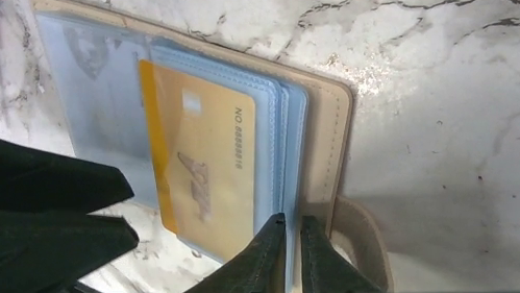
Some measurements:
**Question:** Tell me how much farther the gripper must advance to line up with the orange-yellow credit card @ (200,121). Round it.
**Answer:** 0.03 meters.

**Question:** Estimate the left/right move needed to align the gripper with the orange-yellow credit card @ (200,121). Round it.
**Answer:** 0.03 meters to the left.

